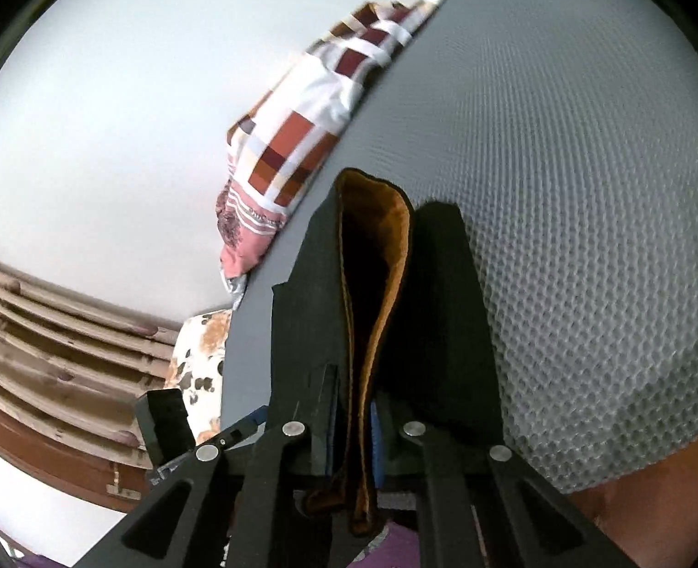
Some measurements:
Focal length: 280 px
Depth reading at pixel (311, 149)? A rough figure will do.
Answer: 44 cm from the camera.
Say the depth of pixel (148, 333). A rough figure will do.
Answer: Its depth is about 109 cm.
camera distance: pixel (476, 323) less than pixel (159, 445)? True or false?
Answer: true
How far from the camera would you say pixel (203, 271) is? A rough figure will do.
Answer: About 94 cm from the camera.
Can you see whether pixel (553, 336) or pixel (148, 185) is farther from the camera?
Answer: I think pixel (148, 185).
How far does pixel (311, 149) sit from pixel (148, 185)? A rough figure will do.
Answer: About 55 cm, straight-line.
